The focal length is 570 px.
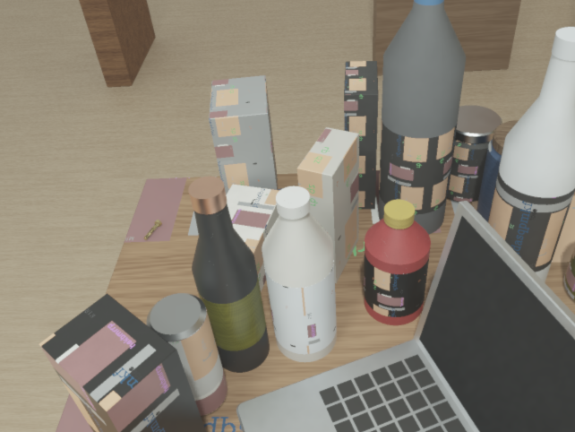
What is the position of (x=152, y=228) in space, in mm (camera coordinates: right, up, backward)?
(-184, -18, -779)

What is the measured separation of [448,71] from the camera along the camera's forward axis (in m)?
0.58

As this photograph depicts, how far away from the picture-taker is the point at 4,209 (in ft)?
6.09

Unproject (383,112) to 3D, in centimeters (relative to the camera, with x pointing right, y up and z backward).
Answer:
(11.1, 11.9, -65.0)

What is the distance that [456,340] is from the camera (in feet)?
1.74

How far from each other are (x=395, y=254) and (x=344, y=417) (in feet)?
0.54

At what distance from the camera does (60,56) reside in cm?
267.8

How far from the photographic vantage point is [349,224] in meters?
0.68

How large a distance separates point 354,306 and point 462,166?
0.24 metres

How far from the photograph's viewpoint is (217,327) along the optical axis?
1.841 feet

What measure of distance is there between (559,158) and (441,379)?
24.3cm

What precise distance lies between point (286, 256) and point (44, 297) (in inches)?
49.15

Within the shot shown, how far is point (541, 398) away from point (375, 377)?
0.18 metres

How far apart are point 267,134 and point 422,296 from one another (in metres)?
0.26

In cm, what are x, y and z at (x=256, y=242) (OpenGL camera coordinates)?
(-3.5, -3.0, -65.2)

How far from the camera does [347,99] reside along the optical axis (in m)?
0.67

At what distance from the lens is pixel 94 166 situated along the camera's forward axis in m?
1.99

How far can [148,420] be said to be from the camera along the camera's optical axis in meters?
0.45
